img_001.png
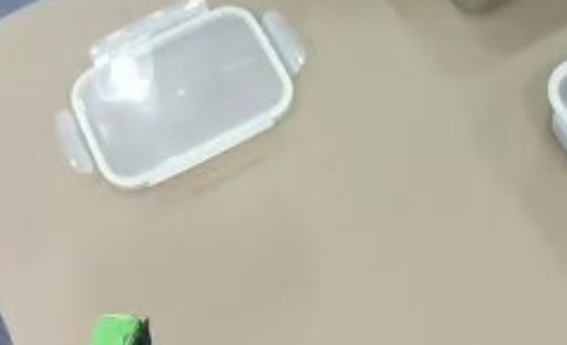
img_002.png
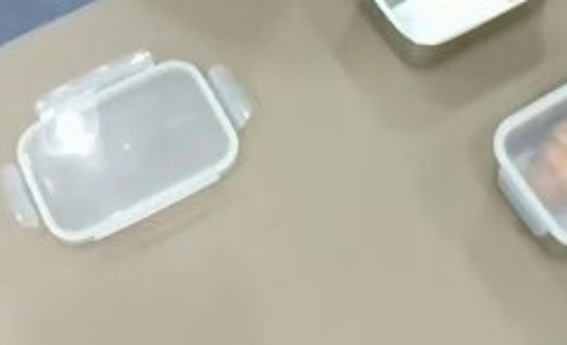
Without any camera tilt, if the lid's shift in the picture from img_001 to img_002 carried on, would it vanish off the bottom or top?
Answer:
bottom
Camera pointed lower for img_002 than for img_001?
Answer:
no
